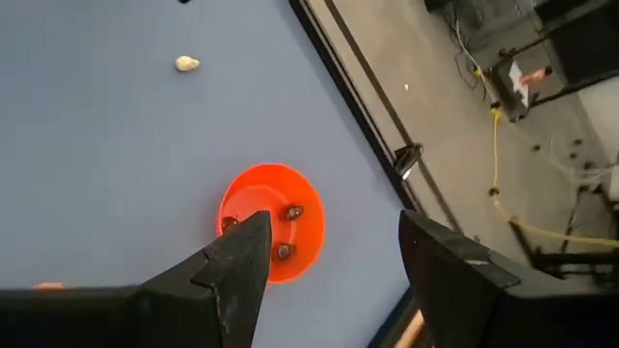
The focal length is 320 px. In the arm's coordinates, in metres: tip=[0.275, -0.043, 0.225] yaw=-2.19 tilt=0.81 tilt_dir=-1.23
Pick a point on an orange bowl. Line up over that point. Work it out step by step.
Orange bowl: at (269, 188)
Going straight down, the gripper lands at: (194, 248)
Gap right in the picture ≈ 0.078 m
Gap up in the picture ≈ 0.070 m
Picture right, in the arm's axes = (cos(yaw), sin(yaw)) = (cos(-2.19), sin(-2.19)) = (-0.580, -0.814)
Picture up, in the arm's axes = (-sin(yaw), cos(yaw)) = (0.814, -0.580)
Move = gap right × picture right + gap up × picture up = 0.078 × (-0.580, -0.814) + 0.070 × (0.814, -0.580) = (0.012, -0.104) m
Target = tip + move = (0.275, -0.043) + (0.012, -0.104) = (0.287, -0.147) m
Length of the move = √(0.012² + (-0.104)²) = 0.105 m
Lined up before moving (within 0.02 m)? 0.105 ≥ 0.02, so no
